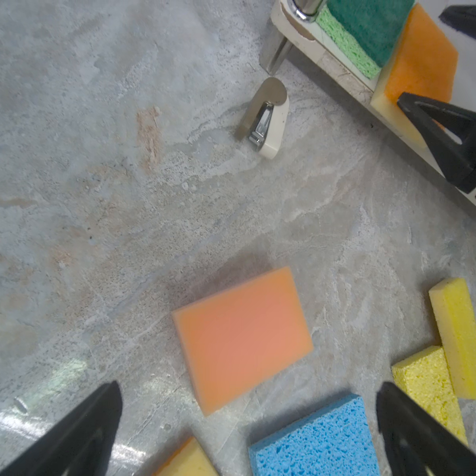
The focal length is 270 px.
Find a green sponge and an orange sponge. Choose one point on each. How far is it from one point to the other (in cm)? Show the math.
Green sponge: pixel (329, 23), depth ≈ 22.1 cm
Orange sponge: pixel (242, 331), depth ≈ 20.2 cm
Gap in the image plane ≈ 24.4 cm
Depth gap = 22.1 − 20.2 = 1.9 cm
Total distance = √(gap in the image plane² + depth gap²) = √(24.4² + 1.9²) = 24.5 cm
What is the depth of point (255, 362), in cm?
20.2
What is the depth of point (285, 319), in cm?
21.8
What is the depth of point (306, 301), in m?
0.264
